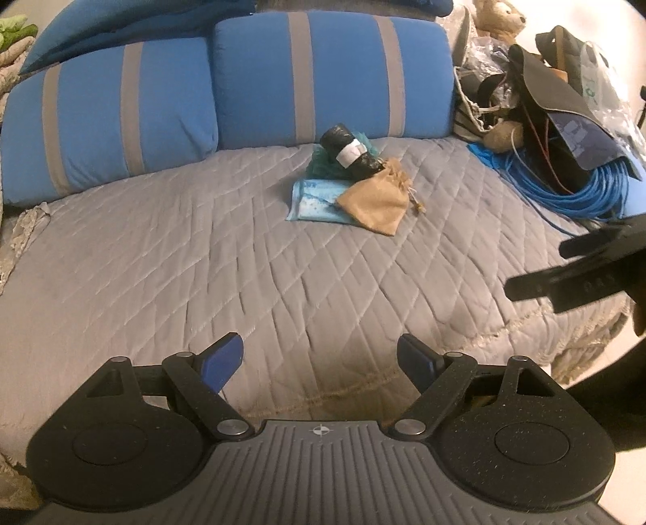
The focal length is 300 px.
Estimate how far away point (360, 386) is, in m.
0.251
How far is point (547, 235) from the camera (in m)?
0.394
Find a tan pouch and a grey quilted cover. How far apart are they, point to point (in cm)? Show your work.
Tan pouch: at (378, 201), depth: about 40.3 cm
Grey quilted cover: at (146, 268), depth: about 33.8 cm
Difference across the image: about 31.5 cm
Depth difference = 40.3 - 33.8 = 6.5 cm
Total distance = sqrt(difference across the image^2 + depth difference^2) = sqrt(31.5^2 + 6.5^2) = 32.2 cm
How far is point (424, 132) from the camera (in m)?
0.644
